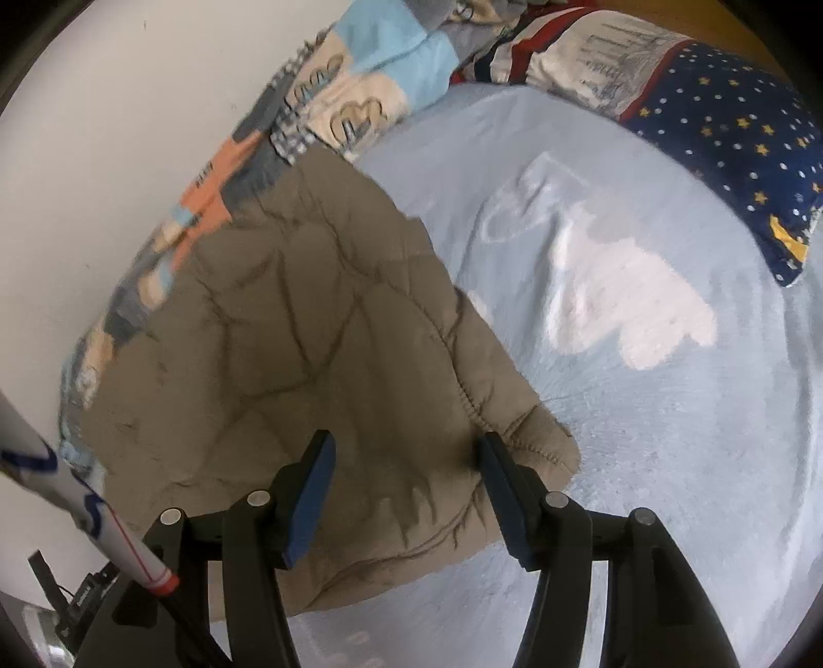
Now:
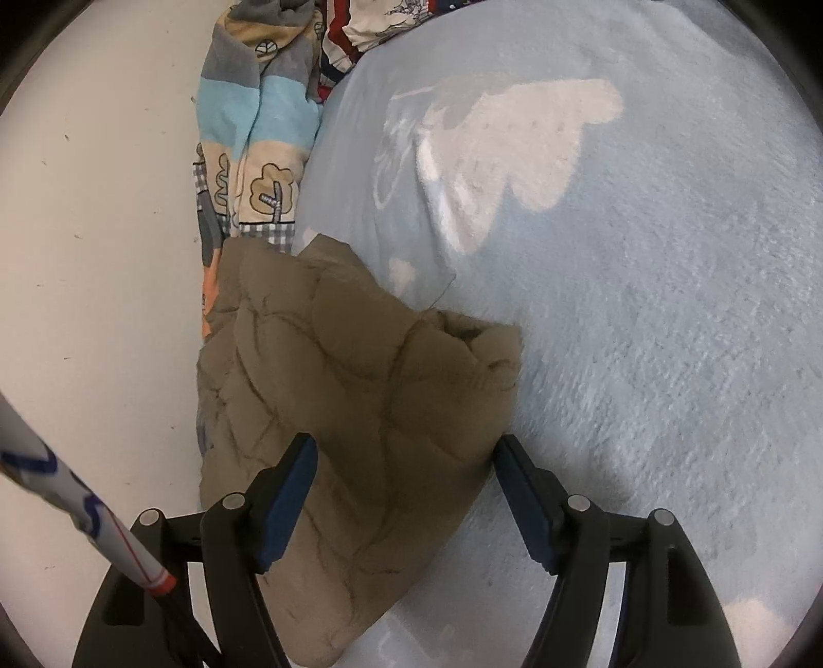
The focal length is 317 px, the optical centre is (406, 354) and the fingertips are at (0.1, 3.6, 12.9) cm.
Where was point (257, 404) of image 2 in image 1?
[292, 353]
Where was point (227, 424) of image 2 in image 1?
[222, 344]
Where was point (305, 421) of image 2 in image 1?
[374, 412]
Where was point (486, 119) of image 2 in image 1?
[624, 262]
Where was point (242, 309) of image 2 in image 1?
[312, 232]
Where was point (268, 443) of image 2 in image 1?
[290, 405]
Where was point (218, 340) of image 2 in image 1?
[247, 239]
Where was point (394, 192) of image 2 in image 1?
[510, 241]
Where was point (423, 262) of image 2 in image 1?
[507, 322]
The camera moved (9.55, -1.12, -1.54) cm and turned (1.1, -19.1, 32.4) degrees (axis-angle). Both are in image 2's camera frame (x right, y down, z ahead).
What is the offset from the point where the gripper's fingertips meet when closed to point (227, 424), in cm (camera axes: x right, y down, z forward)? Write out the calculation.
Match in image 1: (222, 344)
Lens distortion: too large to triangulate
Depth ≈ 20.1 cm
Right of the camera ≈ -13.1 cm
Down from the camera ≈ 5.1 cm
Offset = (right, down, depth) − fingertips = (-13.1, 5.1, 20.1) − (0.1, 3.6, 12.9) = (-13.2, 1.5, 7.2) cm
Between the fingers? no
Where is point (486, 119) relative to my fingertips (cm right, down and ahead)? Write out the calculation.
Match in image 1: (624, 262)
Lens distortion: too large to triangulate
Depth ≈ 14.1 cm
Right of the camera ≈ 4.6 cm
Down from the camera ≈ -13.5 cm
Offset = (right, down, depth) − fingertips = (4.6, -13.5, 14.1) − (0.1, 3.6, 12.9) = (4.5, -17.1, 1.2) cm
Between the fingers? no
